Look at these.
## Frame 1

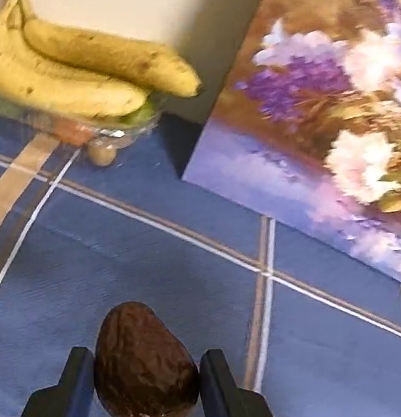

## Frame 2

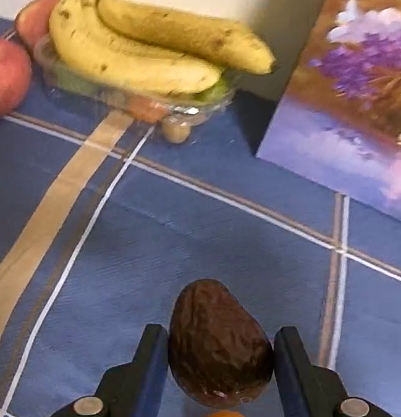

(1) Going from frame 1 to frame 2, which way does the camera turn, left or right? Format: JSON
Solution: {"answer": "left"}
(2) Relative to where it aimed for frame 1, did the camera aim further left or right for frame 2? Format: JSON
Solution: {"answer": "left"}
